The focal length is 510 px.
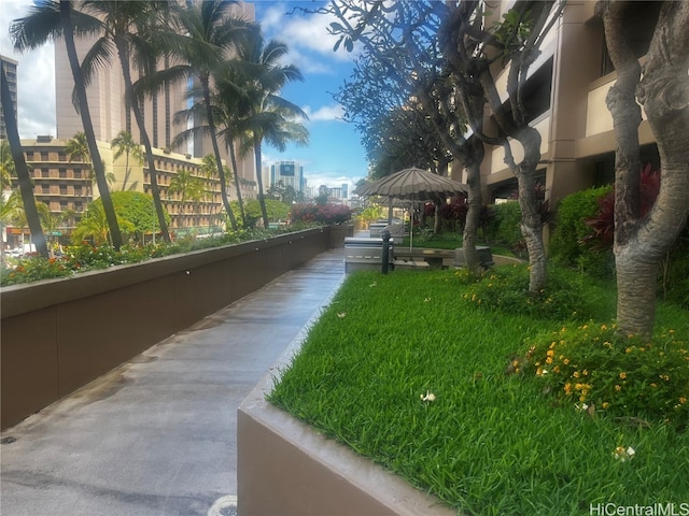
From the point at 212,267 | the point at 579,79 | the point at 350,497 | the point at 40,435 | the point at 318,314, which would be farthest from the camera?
the point at 579,79

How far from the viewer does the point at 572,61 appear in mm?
11242

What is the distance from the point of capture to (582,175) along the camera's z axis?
11.5 metres

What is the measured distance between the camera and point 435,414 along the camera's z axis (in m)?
2.76

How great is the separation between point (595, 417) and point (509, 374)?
0.81 metres

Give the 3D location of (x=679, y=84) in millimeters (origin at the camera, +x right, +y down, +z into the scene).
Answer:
(1893, -981, 2875)

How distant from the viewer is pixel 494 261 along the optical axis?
1252 cm

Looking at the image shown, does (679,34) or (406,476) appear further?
(679,34)

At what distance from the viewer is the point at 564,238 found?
989 centimetres

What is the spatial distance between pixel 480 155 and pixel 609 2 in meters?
5.59

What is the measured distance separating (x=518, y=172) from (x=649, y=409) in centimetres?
404

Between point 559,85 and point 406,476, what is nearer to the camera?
point 406,476

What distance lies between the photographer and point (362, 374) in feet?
11.4

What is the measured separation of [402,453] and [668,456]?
4.07ft

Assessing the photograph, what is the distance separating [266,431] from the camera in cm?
270

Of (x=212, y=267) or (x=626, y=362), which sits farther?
(x=212, y=267)

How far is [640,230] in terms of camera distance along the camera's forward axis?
337cm

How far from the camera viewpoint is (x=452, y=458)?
229 centimetres

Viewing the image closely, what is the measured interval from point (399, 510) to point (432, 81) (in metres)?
7.72

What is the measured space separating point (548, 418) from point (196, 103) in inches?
1008

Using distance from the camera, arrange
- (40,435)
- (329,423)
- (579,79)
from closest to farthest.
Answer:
(329,423) → (40,435) → (579,79)

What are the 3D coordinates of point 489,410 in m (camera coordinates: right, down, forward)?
(0.81, 0.85, 2.84)

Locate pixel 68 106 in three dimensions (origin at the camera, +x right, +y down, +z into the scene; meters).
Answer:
(-27.43, -15.02, 50.59)
